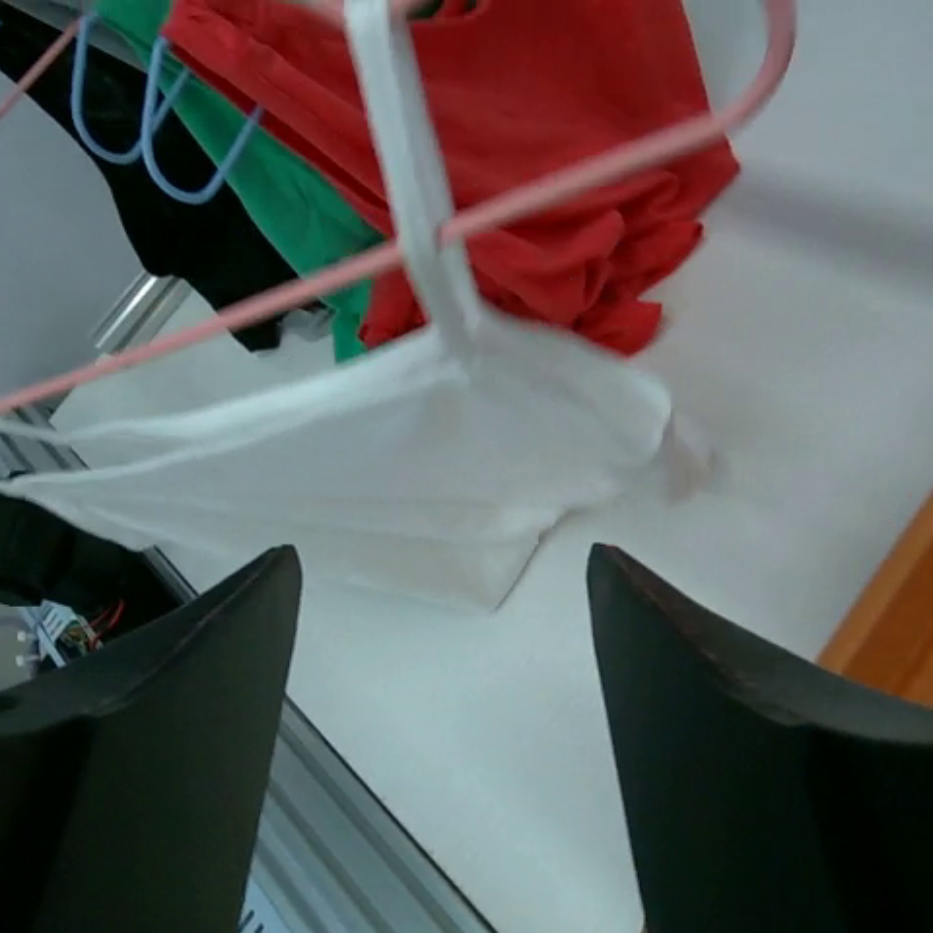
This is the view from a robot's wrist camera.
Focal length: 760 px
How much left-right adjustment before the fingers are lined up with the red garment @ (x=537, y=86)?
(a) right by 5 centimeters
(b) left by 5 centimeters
(a) right by 5 centimeters

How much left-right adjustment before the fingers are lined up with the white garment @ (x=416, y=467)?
Left by 1 centimeter

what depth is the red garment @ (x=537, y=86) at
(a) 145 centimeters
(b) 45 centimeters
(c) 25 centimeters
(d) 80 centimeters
(b) 45 centimeters

